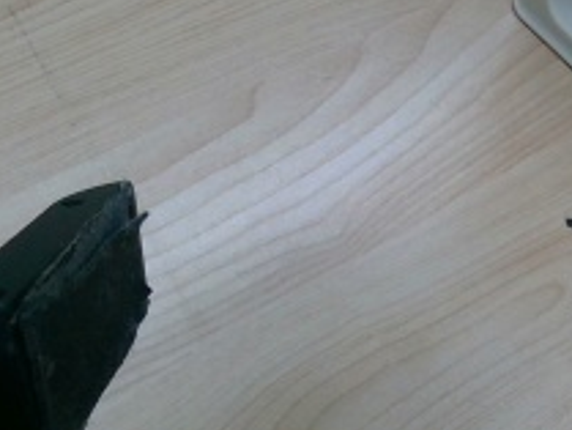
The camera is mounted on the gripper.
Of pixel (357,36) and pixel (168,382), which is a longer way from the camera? pixel (357,36)
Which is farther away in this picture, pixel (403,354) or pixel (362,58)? pixel (362,58)
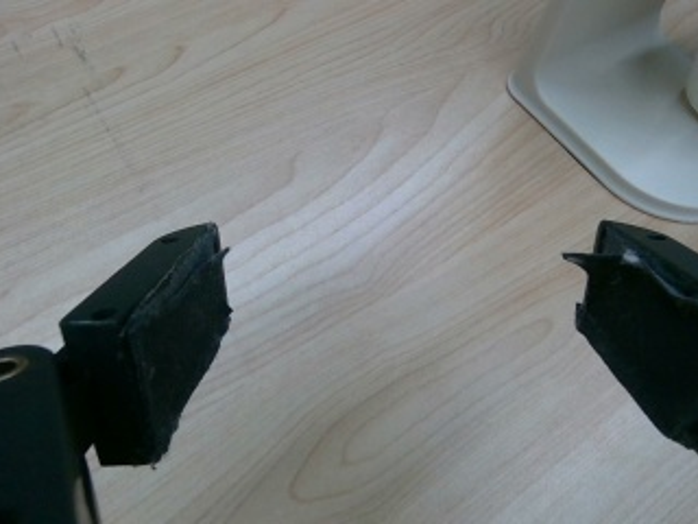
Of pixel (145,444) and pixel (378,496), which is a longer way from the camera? pixel (378,496)
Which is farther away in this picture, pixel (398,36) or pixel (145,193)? pixel (398,36)
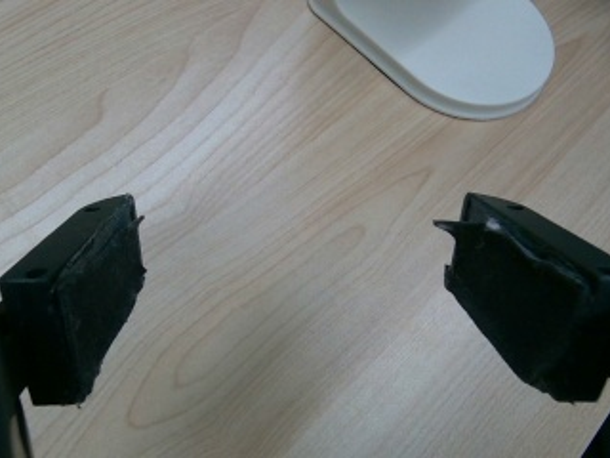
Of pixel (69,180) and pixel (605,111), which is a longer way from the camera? pixel (605,111)
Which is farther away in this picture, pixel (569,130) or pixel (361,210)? pixel (569,130)
